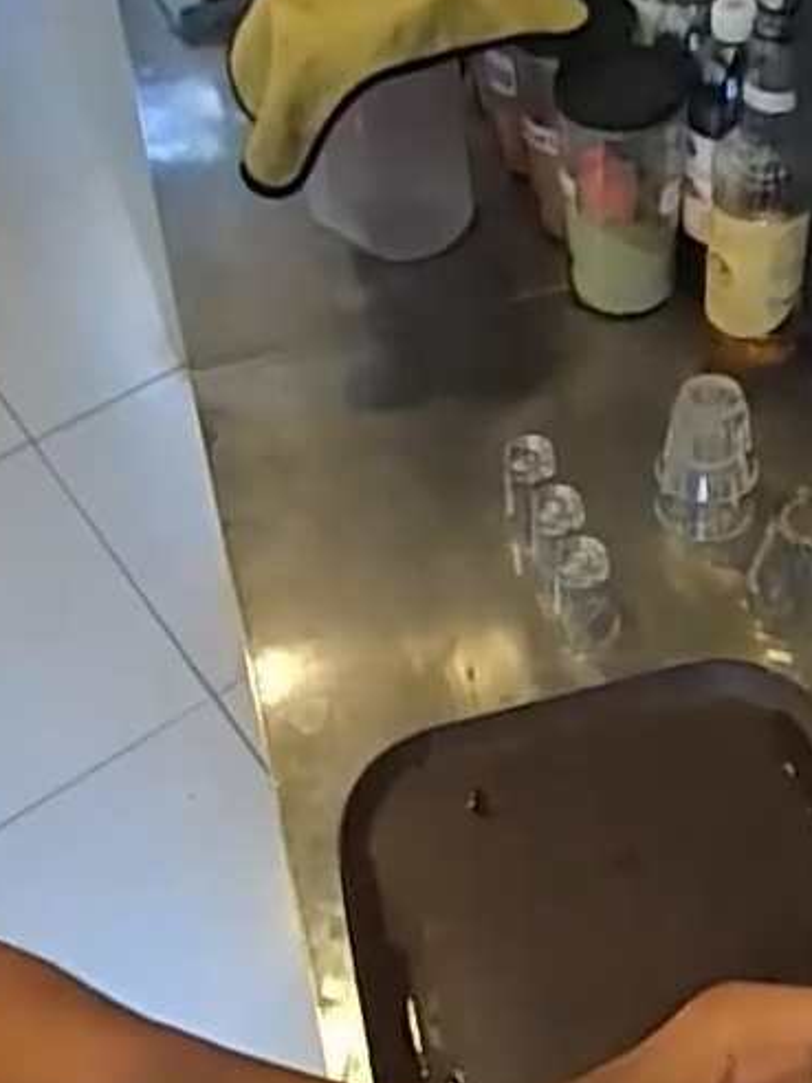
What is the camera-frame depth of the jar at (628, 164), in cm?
98.9
